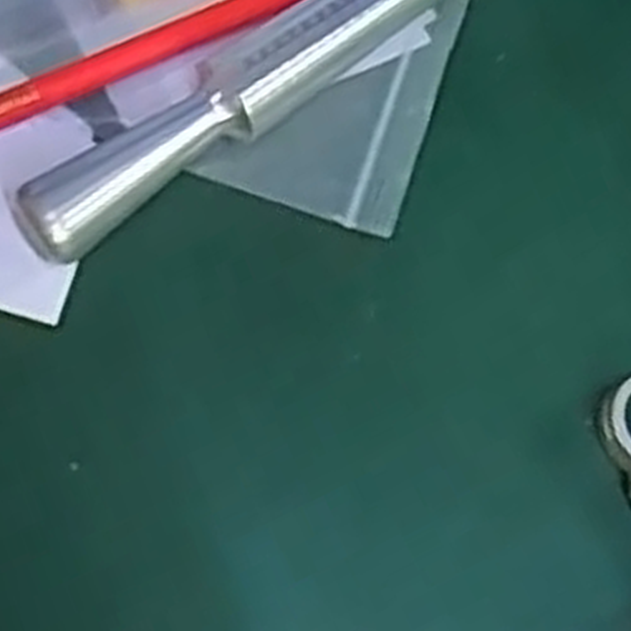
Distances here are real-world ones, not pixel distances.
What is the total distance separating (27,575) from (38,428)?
35 mm

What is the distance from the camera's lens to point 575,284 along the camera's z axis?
326 mm

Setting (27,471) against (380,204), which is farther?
(380,204)

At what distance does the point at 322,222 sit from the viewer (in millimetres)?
322

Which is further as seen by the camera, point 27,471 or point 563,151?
point 563,151

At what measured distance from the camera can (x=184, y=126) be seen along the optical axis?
311 mm

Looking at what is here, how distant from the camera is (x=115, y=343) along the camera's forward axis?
30.5 centimetres

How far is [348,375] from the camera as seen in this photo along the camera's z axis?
0.311 meters

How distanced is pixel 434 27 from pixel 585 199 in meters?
0.063

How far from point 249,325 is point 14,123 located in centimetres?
8.1

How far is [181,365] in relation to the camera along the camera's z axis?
305 mm

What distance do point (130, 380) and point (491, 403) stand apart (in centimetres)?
9.0

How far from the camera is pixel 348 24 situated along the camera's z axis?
12.71 inches

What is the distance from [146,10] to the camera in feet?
1.097

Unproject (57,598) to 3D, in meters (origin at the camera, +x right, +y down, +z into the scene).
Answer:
(-0.059, 0.065, 0.279)

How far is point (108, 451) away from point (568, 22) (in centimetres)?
17.7

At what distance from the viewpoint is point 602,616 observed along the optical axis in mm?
295

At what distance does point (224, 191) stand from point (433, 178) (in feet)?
0.182

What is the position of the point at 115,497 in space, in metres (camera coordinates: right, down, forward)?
(-0.048, 0.043, 0.291)

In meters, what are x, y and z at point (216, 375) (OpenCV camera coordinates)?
(-0.025, 0.015, 0.306)
